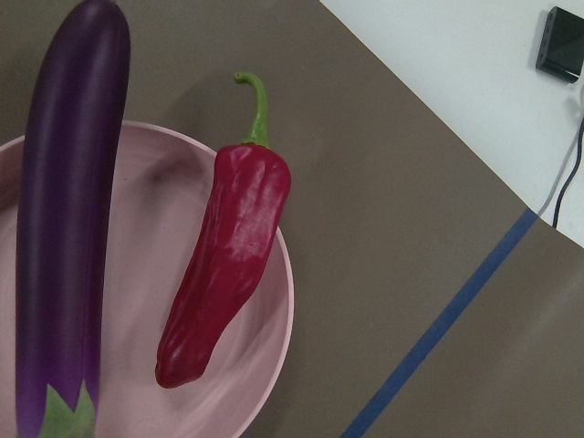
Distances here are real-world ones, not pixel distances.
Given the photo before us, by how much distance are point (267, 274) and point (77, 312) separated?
102 millimetres

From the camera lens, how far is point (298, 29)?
29.5cm

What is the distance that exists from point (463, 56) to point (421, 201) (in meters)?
0.227

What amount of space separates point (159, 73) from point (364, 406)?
0.250 metres

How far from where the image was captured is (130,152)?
0.250m

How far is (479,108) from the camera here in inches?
16.78

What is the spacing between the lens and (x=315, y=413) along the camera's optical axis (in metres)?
0.260

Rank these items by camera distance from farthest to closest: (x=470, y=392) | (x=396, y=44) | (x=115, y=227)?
(x=396, y=44), (x=470, y=392), (x=115, y=227)

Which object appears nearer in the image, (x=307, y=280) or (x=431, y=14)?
(x=307, y=280)

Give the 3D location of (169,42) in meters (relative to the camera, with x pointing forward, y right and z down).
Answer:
(0.281, -0.081, -0.118)

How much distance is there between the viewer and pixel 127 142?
245 mm

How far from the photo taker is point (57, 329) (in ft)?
0.637

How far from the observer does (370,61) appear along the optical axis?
11.81 inches

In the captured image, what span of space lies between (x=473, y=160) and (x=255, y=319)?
187mm

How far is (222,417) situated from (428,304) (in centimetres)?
14.7

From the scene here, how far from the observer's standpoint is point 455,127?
1.372 feet

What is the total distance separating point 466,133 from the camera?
41.9 centimetres

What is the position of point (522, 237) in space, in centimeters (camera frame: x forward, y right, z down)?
(29.6, 16.1, 1.2)

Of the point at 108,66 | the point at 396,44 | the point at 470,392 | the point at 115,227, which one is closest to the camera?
the point at 108,66

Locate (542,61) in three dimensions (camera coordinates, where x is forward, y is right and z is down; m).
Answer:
(0.441, 0.262, -0.167)

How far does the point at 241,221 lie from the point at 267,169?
0.030m

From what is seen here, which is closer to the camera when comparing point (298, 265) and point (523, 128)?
point (298, 265)

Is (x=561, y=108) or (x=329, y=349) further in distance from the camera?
(x=561, y=108)
